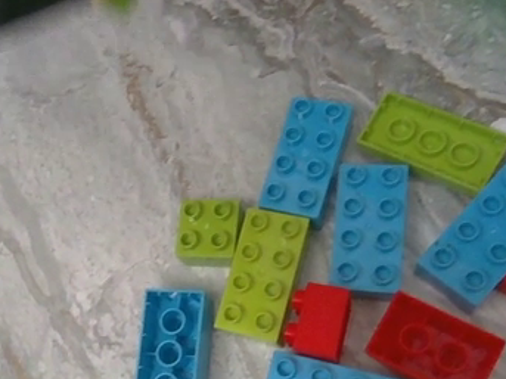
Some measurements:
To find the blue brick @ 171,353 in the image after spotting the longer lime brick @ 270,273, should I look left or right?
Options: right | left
left
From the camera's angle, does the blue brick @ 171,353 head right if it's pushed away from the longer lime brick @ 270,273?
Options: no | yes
no
